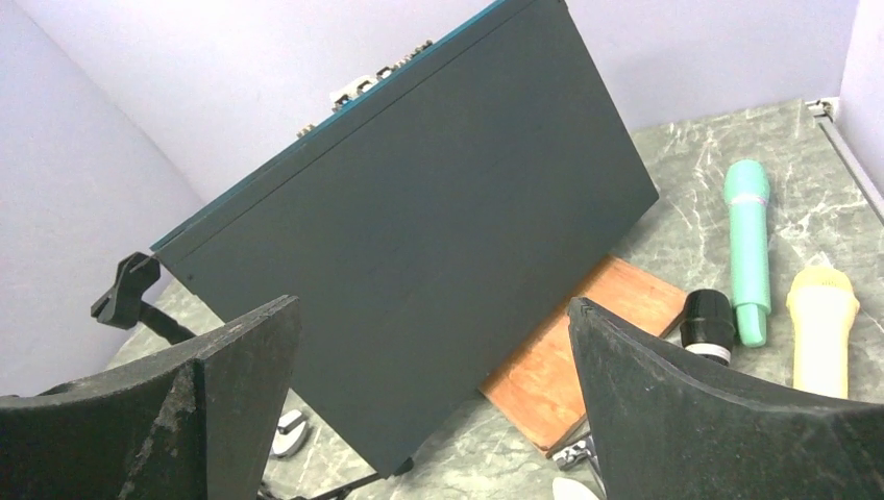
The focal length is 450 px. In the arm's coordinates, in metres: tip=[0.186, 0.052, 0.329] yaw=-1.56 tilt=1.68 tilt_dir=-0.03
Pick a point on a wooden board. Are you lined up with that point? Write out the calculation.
Wooden board: at (532, 388)
Spot straight below the gripper: below the picture
Offset right in the picture ≈ -0.026 m
Offset up in the picture ≈ 0.140 m
Picture right, in the arm's axes = (cos(yaw), sin(yaw)) = (cos(-1.56), sin(-1.56)) = (0.011, -1.000)
Picture up, in the arm's axes = (-sin(yaw), cos(yaw)) = (1.000, 0.011)
Move = offset right × picture right + offset up × picture up = -0.026 × (0.011, -1.000) + 0.140 × (1.000, 0.011) = (0.140, 0.028) m
Goal = tip + move = (0.186, 0.052) + (0.140, 0.028) = (0.326, 0.080) m
Length of the move = √(0.140² + 0.028²) = 0.143 m
Lined up (within 0.02 m)? 0.143 ≥ 0.02, so no
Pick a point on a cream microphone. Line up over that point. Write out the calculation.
Cream microphone: at (820, 302)
Spot straight below the gripper: below the picture
Offset right in the picture ≈ 0.235 m
Offset up in the picture ≈ 0.151 m
Picture right, in the arm's axes = (cos(yaw), sin(yaw)) = (cos(-1.56), sin(-1.56)) = (0.011, -1.000)
Picture up, in the arm's axes = (-sin(yaw), cos(yaw)) = (1.000, 0.011)
Move = offset right × picture right + offset up × picture up = 0.235 × (0.011, -1.000) + 0.151 × (1.000, 0.011) = (0.154, -0.233) m
Goal = tip + move = (0.186, 0.052) + (0.154, -0.233) = (0.340, -0.181) m
Length of the move = √(0.154² + (-0.233)²) = 0.279 m
Lined up before the move (within 0.02 m)? 0.279 ≥ 0.02, so no
